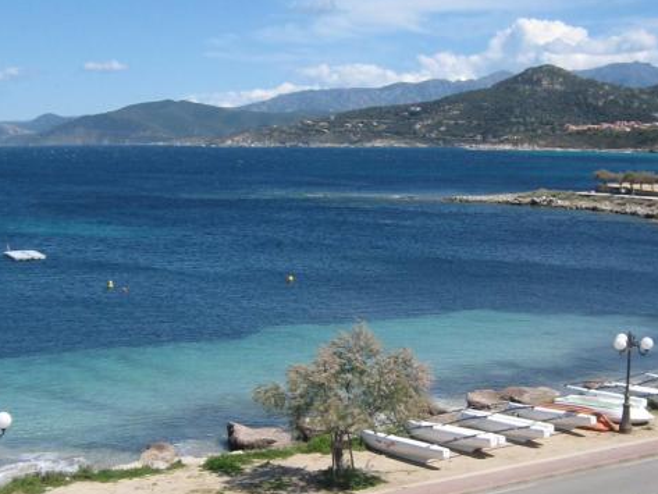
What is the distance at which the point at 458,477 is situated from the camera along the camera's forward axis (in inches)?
766

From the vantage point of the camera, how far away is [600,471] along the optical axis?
19.9 m

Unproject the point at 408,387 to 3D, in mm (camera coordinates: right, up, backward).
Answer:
(1630, -2887, -18729)

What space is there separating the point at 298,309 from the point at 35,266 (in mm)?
22607

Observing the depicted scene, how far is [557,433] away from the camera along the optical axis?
76.4ft

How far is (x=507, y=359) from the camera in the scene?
34.8 m

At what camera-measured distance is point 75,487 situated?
1941 cm

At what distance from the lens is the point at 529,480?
19197 millimetres

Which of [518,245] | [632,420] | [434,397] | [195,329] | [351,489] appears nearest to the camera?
[351,489]

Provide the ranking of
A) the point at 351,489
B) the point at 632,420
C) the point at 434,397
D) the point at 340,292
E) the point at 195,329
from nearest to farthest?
1. the point at 351,489
2. the point at 632,420
3. the point at 434,397
4. the point at 195,329
5. the point at 340,292

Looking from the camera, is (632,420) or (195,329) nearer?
(632,420)

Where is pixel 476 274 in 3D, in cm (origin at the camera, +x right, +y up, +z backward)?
(928, -175, -5741)

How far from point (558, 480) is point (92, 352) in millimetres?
21828

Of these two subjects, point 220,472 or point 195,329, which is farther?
point 195,329

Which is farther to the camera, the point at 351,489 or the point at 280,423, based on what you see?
the point at 280,423

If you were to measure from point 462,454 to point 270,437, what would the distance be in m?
5.34

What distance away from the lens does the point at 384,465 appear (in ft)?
68.3

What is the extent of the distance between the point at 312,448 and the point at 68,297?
29.8 m

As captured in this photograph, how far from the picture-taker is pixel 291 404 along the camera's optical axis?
18.9m

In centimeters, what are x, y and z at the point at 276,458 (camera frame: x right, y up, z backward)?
(-124, -498, -2149)

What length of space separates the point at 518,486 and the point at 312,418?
4.53 m

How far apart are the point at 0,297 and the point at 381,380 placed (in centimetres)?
3496

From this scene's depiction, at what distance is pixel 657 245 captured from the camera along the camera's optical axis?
7159 cm
